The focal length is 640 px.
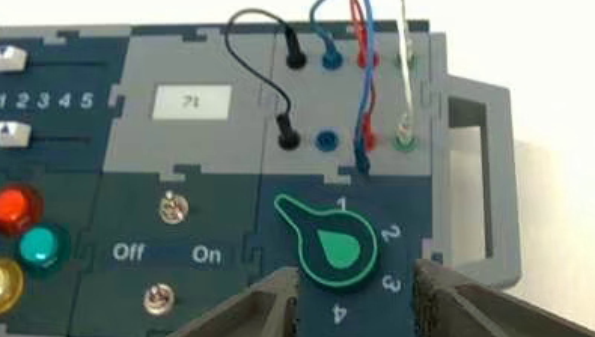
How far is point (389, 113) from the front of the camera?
38.6cm

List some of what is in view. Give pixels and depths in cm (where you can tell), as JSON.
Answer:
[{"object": "empty blue socket", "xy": [326, 139], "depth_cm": 38.3}, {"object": "box", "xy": [183, 205], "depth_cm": 37.8}, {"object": "blue wire", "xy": [371, 39]}]

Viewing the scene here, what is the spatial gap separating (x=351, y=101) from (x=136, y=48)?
0.151m

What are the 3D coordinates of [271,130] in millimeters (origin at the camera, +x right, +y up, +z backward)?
(-15, 23, -393)

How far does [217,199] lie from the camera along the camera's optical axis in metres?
0.378

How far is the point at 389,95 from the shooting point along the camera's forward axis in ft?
1.284

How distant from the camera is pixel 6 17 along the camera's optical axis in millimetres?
521

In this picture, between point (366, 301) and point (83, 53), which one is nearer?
point (366, 301)

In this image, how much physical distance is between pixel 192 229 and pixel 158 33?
14.3cm

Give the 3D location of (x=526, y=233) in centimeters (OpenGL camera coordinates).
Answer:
(15.5, -4.4, -42.7)

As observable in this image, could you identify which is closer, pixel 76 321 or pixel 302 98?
pixel 76 321

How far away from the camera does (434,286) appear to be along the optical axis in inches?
4.73

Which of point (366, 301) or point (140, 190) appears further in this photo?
point (140, 190)

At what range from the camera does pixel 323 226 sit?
34.1 centimetres

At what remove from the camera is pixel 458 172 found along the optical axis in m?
0.416

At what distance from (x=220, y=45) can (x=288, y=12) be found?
0.092 m

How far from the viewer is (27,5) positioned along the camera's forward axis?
0.523m

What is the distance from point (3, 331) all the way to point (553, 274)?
0.338 m
